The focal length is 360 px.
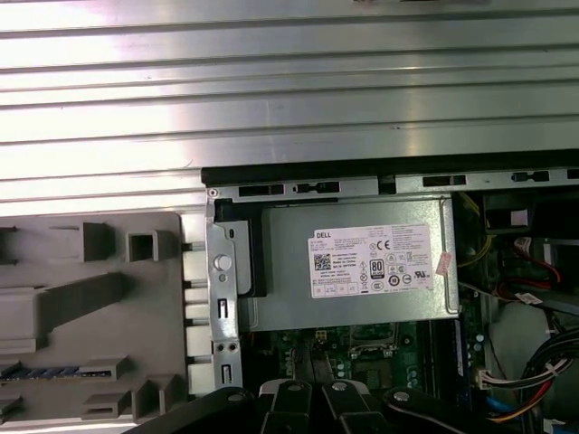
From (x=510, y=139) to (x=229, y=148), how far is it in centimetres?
31.0

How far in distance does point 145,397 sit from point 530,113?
503 mm

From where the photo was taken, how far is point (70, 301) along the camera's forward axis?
0.276 meters

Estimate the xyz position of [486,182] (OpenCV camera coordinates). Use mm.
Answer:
(121, -24, 218)

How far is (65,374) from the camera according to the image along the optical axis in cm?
34.5

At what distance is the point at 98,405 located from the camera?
0.343 m

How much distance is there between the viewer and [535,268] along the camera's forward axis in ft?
1.210

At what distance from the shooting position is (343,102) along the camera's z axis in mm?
390

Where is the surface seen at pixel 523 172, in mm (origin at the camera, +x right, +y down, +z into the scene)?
(144, -30, 218)

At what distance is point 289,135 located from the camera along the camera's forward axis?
0.387m

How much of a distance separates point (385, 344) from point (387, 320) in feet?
0.503

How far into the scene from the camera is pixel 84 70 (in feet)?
1.261

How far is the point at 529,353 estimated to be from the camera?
0.375 metres

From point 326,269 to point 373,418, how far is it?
135 mm

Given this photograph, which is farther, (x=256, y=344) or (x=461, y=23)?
(x=461, y=23)

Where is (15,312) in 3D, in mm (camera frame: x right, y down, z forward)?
(-179, 59, 230)

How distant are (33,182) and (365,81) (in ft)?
1.234

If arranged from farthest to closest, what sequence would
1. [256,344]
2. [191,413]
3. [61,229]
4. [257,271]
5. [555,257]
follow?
1. [555,257]
2. [61,229]
3. [256,344]
4. [257,271]
5. [191,413]

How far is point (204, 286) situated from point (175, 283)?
3.0 centimetres

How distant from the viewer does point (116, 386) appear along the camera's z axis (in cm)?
36.5

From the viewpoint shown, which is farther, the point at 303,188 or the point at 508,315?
the point at 508,315

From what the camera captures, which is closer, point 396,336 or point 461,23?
point 396,336

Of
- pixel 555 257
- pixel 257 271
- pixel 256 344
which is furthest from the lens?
pixel 555 257
